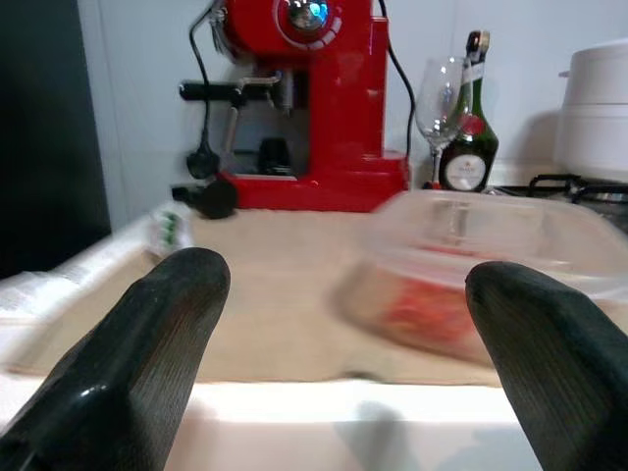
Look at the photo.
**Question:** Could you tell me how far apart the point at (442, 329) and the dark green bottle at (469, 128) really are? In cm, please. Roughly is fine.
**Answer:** 45

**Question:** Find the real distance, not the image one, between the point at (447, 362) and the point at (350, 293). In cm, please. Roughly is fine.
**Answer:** 9

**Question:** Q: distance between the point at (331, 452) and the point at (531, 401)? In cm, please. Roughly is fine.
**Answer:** 12

